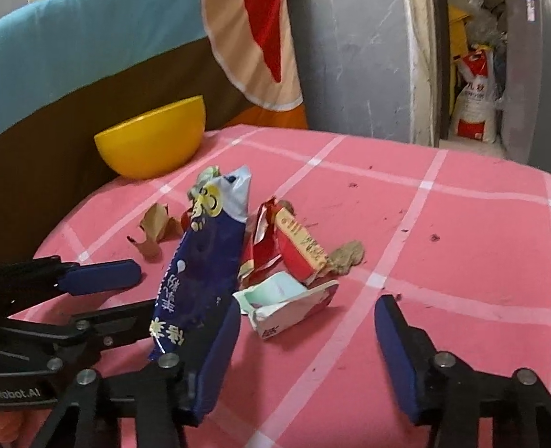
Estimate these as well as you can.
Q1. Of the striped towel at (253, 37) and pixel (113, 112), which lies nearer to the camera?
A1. Pixel (113, 112).

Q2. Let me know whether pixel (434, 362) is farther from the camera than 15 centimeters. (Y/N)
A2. N.

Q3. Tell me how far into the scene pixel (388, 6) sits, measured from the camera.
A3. ~44.5 centimeters.

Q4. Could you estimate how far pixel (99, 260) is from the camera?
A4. ~21.2 centimeters.

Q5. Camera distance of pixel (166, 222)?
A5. ~20.6 centimeters.

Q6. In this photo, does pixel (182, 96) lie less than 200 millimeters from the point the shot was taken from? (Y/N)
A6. N.

